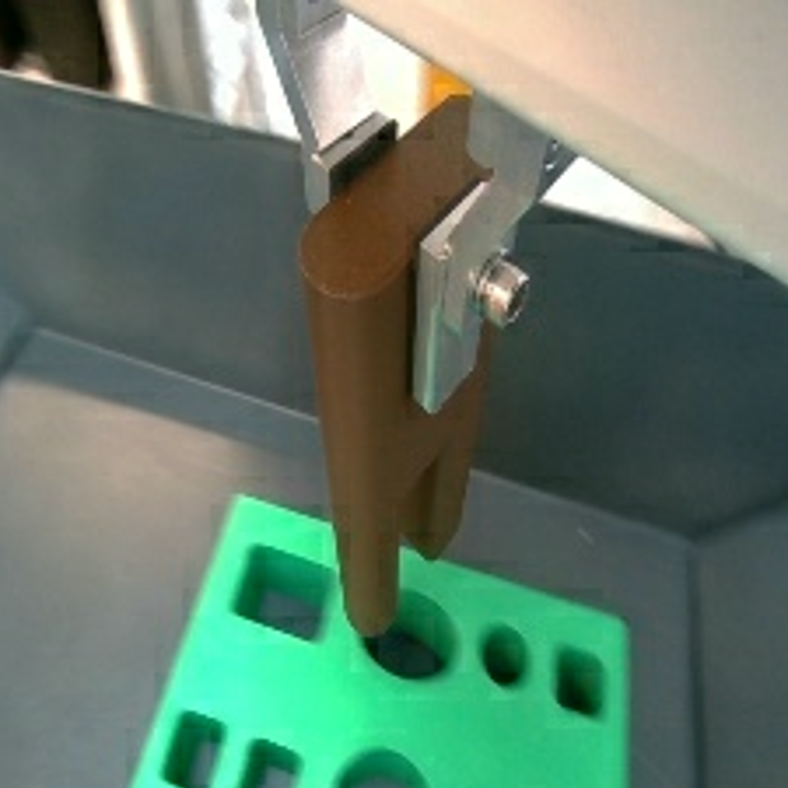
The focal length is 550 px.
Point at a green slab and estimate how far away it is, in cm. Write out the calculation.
Location: (516, 733)
Opposite edges: (166, 696), (625, 696)
Apparent span = 625 − 166 = 459 px
Actual span ≈ 24.1 cm
Distance = focal length × actual span / apparent span = 550 × 24.1 / 459 = 28.9 cm
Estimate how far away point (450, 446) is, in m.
0.185
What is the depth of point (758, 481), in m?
0.346
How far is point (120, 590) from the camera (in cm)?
36.1
